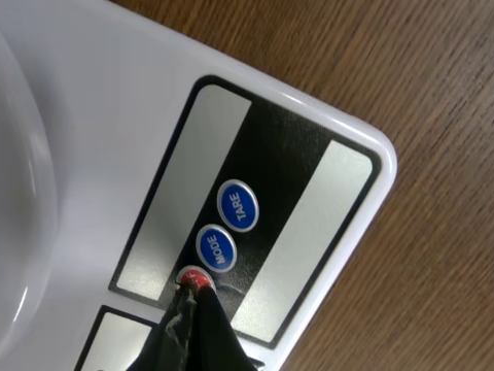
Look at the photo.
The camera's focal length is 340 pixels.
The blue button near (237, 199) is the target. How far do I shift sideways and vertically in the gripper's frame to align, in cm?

1.1 to the right; 2.8 up

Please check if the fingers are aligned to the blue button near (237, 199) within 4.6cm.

Yes

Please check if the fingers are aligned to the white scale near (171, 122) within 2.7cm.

No

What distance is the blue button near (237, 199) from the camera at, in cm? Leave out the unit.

9.3

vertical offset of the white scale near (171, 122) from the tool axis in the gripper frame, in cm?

4.9 up

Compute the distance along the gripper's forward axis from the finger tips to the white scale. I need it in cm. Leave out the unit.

1.5

